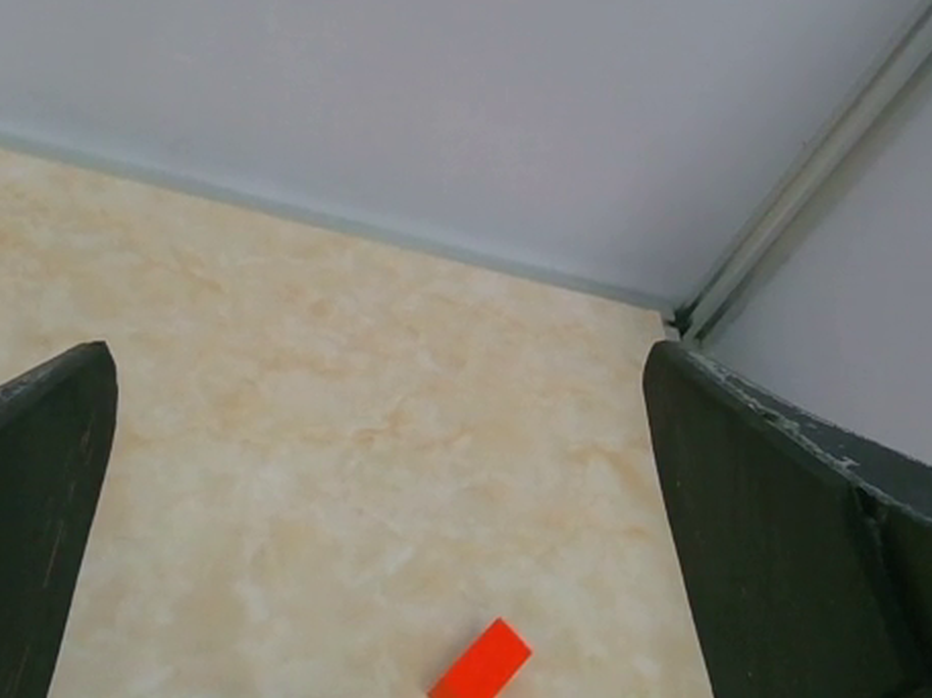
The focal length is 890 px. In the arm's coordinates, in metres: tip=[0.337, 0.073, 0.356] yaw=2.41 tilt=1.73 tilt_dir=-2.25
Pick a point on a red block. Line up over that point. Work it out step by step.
Red block: at (496, 656)
Going straight down, the gripper lands: below the image
Error right in the image: about 0.152 m
Error up in the image: about 0.104 m
Image right, in the arm's axes = (cos(yaw), sin(yaw)) = (cos(2.41), sin(2.41)) = (-0.744, 0.668)
Image up, in the arm's axes = (-sin(yaw), cos(yaw)) = (-0.668, -0.744)
Move = error right * image right + error up * image up = 0.152 * (-0.744, 0.668) + 0.104 * (-0.668, -0.744) = (-0.183, 0.024) m
Target = tip + move = (0.337, 0.073) + (-0.183, 0.024) = (0.154, 0.097) m
Length of the move = sqrt((-0.183)^2 + 0.024^2) = 0.185 m
Lined up before the move (within 0.02 m)? 0.185 >= 0.02, so no
